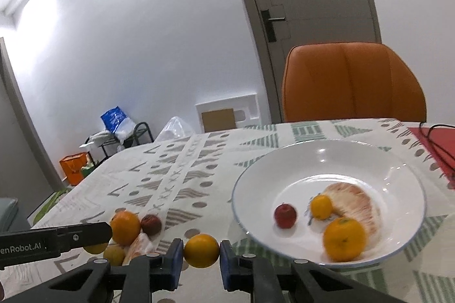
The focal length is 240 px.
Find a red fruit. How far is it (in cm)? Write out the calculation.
Position in the image: (285, 215)
Edges: (285, 203), (285, 229)
Size in the image = 229 - 203 = 26 px
True size ≈ 2.6 cm
Distance from the camera = focal length * true size / size in the image = 240 * 2.6 / 26 = 24.0 cm
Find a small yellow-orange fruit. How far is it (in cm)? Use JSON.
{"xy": [321, 206], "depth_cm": 21.8}
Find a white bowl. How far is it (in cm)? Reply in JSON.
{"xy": [260, 180], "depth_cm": 28.1}
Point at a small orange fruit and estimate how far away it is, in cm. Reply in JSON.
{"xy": [201, 250], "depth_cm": 12.3}
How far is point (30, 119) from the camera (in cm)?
211.6
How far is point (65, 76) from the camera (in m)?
1.881
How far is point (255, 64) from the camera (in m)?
1.465
